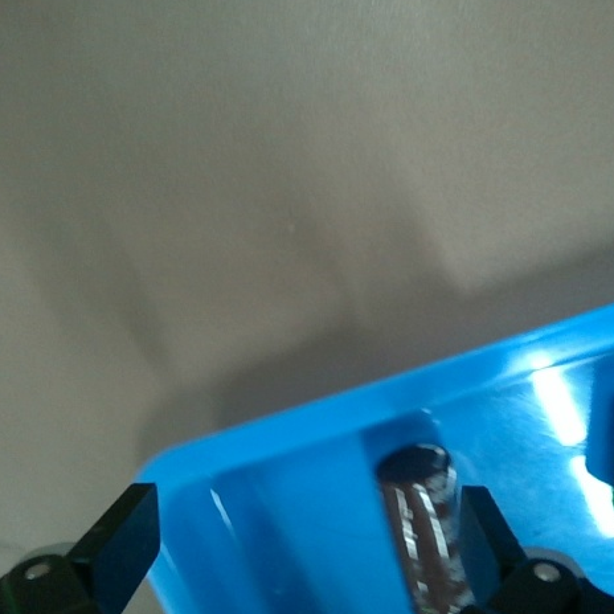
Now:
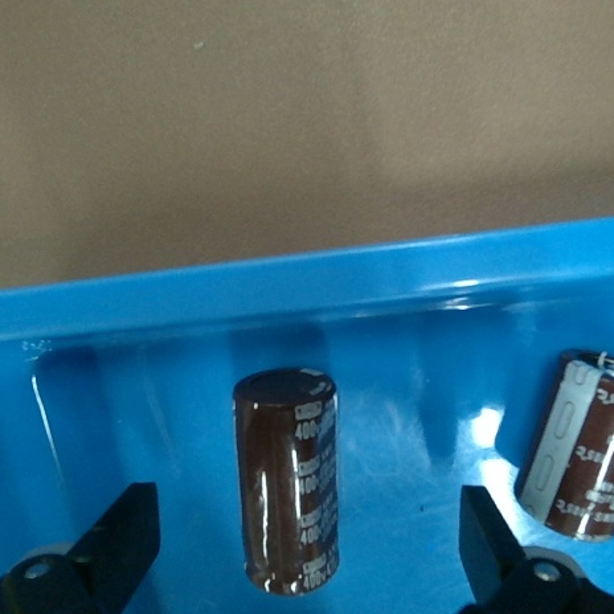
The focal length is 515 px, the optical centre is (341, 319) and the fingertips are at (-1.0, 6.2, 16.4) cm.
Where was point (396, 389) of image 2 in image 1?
[495, 444]
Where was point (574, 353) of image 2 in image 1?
out of view
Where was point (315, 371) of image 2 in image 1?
[429, 444]
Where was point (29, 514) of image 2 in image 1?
[230, 593]
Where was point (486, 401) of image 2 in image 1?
[570, 439]
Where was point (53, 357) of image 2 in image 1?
[227, 476]
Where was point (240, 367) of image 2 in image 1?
[370, 453]
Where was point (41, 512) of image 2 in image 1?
[237, 590]
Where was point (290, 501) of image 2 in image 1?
[438, 552]
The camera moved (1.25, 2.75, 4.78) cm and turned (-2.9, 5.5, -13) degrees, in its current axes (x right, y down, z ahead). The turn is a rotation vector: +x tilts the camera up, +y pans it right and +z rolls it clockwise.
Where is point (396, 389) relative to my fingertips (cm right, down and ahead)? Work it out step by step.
In image 1: (495, 444)
Lens distortion: small
Without the rotation = (495, 444) rotated by (2.9, -5.5, 13) degrees = (414, 439)
Parallax in y = 439 - 389 = 50 px
Pixels from centre = 439 - 319 = 120 px
Depth = (focal length × move down - pixels from centre × move ahead) / parallax = (515 × 2.75 - 120 × 4.78) / 50 = (1416.25 - 573.6) / 50 = 842.65 / 50 = 16.9 cm
Right of the camera = (x - centre x) × depth / focal length = (396 - 341) × 16.9 / 515 = 1.8 cm
Down from the camera = (y - centre y) × depth / focal length = (389 - 319) × 16.9 / 515 = 2.3 cm
Offset = (right, down, depth) - fingertips = (1.8, 2.3, 16.9) - (-1.0, 6.2, 16.4) = (2.8, -3.9, 0.5) cm
Is that point where the fingertips would close? no
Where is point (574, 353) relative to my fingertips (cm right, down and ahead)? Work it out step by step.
In image 1: out of view, so can't triangulate
Depth ≈ 14.6 cm
Right of the camera = (x - centre x) × depth / focal length = (574 - 341) × 14.6 / 515 = 6.6 cm
Down from the camera = (y - centre y) × depth / focal length = (353 - 319) × 14.6 / 515 = 1.0 cm
Offset = (right, down, depth) - fingertips = (6.6, 1.0, 14.6) - (-1.0, 6.2, 16.4) = (7.6, -5.2, -1.8) cm
Is that point where the fingertips would close? no
